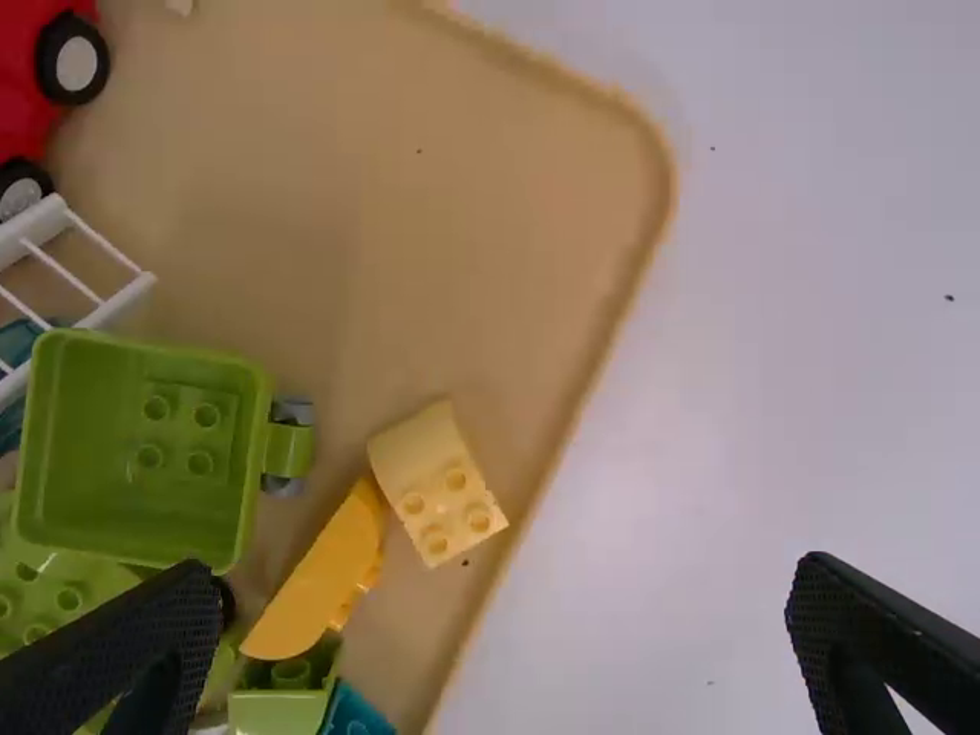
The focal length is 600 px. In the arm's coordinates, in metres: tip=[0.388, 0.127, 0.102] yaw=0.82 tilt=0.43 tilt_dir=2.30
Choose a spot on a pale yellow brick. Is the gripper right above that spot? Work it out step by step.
Pale yellow brick: at (437, 483)
Where the gripper would land: (490, 455)
Gap right in the image ≈ -0.018 m
Gap up in the image ≈ -0.006 m
Image right, in the arm's axes = (cos(yaw), sin(yaw)) = (cos(0.82), sin(0.82)) = (0.682, 0.731)
Image up, in the arm's axes = (-sin(yaw), cos(yaw)) = (-0.731, 0.682)
Move = gap right × image right + gap up × image up = -0.018 × (0.682, 0.731) + (-0.006) × (-0.731, 0.682) = (-0.008, -0.017) m
New position = tip + move = (0.388, 0.127) + (-0.008, -0.017) = (0.380, 0.110) m
Distance to move = √((-0.008)² + (-0.017)²) = 0.019 m
Lined up (within 0.02 m)? 0.019 < 0.02, so yes
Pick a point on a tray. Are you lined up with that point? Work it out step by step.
Tray: at (369, 201)
Where the gripper would land: (490, 455)
Gap right in the image ≈ -0.043 m
Gap up in the image ≈ 0.093 m
Image right, in the arm's axes = (cos(yaw), sin(yaw)) = (cos(0.82), sin(0.82)) = (0.682, 0.731)
Image up, in the arm's axes = (-sin(yaw), cos(yaw)) = (-0.731, 0.682)
Move = gap right × image right + gap up × image up = -0.043 × (0.682, 0.731) + 0.093 × (-0.731, 0.682) = (-0.097, 0.032) m
New position = tip + move = (0.388, 0.127) + (-0.097, 0.032) = (0.291, 0.159) m
Distance to move = √((-0.097)² + 0.032²) = 0.102 m
Lined up (within 0.02 m)? 0.102 ≥ 0.02, so no
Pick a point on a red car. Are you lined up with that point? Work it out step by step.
Red car: at (31, 78)
Where the gripper would land: (490, 455)
Gap right in the image ≈ -0.142 m
Gap up in the image ≈ 0.122 m
Image right, in the arm's axes = (cos(yaw), sin(yaw)) = (cos(0.82), sin(0.82)) = (0.682, 0.731)
Image up, in the arm's axes = (-sin(yaw), cos(yaw)) = (-0.731, 0.682)
Move = gap right × image right + gap up × image up = -0.142 × (0.682, 0.731) + 0.122 × (-0.731, 0.682) = (-0.186, -0.021) m
New position = tip + move = (0.388, 0.127) + (-0.186, -0.021) = (0.202, 0.106) m
Distance to move = √((-0.186)² + (-0.021)²) = 0.187 m
Lined up (within 0.02 m)? 0.187 ≥ 0.02, so no
